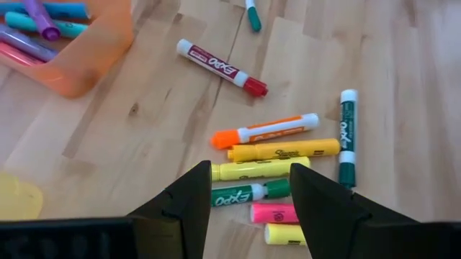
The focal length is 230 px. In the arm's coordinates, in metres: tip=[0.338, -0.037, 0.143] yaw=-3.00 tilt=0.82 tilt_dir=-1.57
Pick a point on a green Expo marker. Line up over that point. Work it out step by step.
Green Expo marker: pixel (348, 124)
Going straight down, the gripper lands at: (222, 211)
Gap right in the image ≈ 0.142 m
Gap up in the image ≈ 0.095 m
Image right, in the arm's axes = (cos(yaw), sin(yaw)) = (cos(-3.00), sin(-3.00)) = (-0.990, -0.141)
Image up, in the arm's axes = (-sin(yaw), cos(yaw)) = (0.141, -0.990)
Move = gap right × image right + gap up × image up = 0.142 × (-0.990, -0.141) + 0.095 × (0.141, -0.990) = (-0.127, -0.114) m
Goal = tip + move = (0.338, -0.037) + (-0.127, -0.114) = (0.211, -0.151) m
Length of the move = √((-0.127)² + (-0.114)²) = 0.171 m
Lined up before the move (within 0.02 m)? 0.171 ≥ 0.02, so no
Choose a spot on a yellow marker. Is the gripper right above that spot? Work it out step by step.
Yellow marker: pixel (318, 147)
Going straight down, the gripper lands at: (222, 211)
Gap right in the image ≈ 0.101 m
Gap up in the image ≈ 0.065 m
Image right, in the arm's axes = (cos(yaw), sin(yaw)) = (cos(-3.00), sin(-3.00)) = (-0.990, -0.141)
Image up, in the arm's axes = (-sin(yaw), cos(yaw)) = (0.141, -0.990)
Move = gap right × image right + gap up × image up = 0.101 × (-0.990, -0.141) + 0.065 × (0.141, -0.990) = (-0.091, -0.079) m
Goal = tip + move = (0.338, -0.037) + (-0.091, -0.079) = (0.247, -0.116) m
Length of the move = √((-0.091)² + (-0.079)²) = 0.121 m
Lined up (within 0.02 m)? 0.121 ≥ 0.02, so no
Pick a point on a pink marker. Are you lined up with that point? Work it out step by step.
Pink marker: pixel (266, 212)
Going straight down, the gripper lands at: (222, 211)
Gap right in the image ≈ 0.041 m
Gap up in the image ≈ -0.002 m
Image right, in the arm's axes = (cos(yaw), sin(yaw)) = (cos(-3.00), sin(-3.00)) = (-0.990, -0.141)
Image up, in the arm's axes = (-sin(yaw), cos(yaw)) = (0.141, -0.990)
Move = gap right × image right + gap up × image up = 0.041 × (-0.990, -0.141) + (-0.002) × (0.141, -0.990) = (-0.041, -0.004) m
Goal = tip + move = (0.338, -0.037) + (-0.041, -0.004) = (0.297, -0.041) m
Length of the move = √((-0.041)² + (-0.004)²) = 0.041 m
Lined up (within 0.02 m)? 0.041 ≥ 0.02, so no
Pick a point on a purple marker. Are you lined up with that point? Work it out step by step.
Purple marker: pixel (50, 32)
Going straight down, the gripper lands at: (222, 211)
Gap right in the image ≈ -0.191 m
Gap up in the image ≈ 0.172 m
Image right, in the arm's axes = (cos(yaw), sin(yaw)) = (cos(-3.00), sin(-3.00)) = (-0.990, -0.141)
Image up, in the arm's axes = (-sin(yaw), cos(yaw)) = (0.141, -0.990)
Move = gap right × image right + gap up × image up = -0.191 × (-0.990, -0.141) + 0.172 × (0.141, -0.990) = (0.213, -0.143) m
Goal = tip + move = (0.338, -0.037) + (0.213, -0.143) = (0.551, -0.180) m
Length of the move = √(0.213² + (-0.143)²) = 0.257 m
Lined up (within 0.02 m)? 0.257 ≥ 0.02, so no
